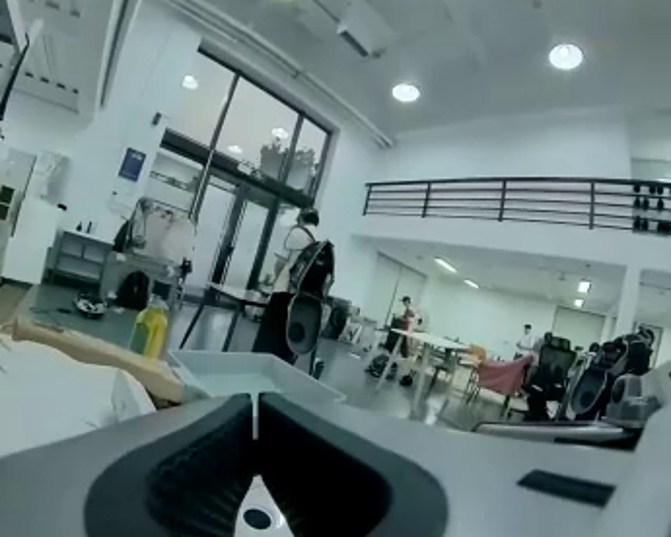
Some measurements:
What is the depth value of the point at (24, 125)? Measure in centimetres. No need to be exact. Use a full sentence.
The estimated depth of the point at (24, 125) from the camera is 203 cm.

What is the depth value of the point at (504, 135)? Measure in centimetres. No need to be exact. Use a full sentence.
The estimated depth of the point at (504, 135) from the camera is 549 cm.

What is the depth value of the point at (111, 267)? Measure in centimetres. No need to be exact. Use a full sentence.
The estimated depth of the point at (111, 267) from the camera is 285 cm.

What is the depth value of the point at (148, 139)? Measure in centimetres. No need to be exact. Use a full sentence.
The estimated depth of the point at (148, 139) from the camera is 330 cm.

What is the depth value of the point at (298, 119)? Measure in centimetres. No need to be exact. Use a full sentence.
The estimated depth of the point at (298, 119) from the camera is 572 cm.

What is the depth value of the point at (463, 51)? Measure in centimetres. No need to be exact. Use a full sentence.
The estimated depth of the point at (463, 51) from the camera is 450 cm.

